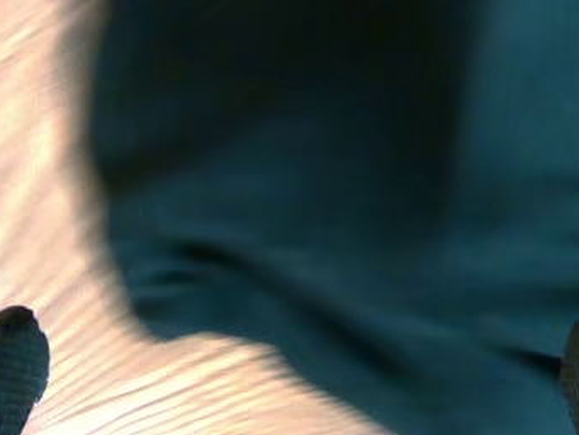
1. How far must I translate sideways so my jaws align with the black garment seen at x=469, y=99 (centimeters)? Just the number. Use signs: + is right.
+4.8
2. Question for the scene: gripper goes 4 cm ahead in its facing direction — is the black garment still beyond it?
Yes
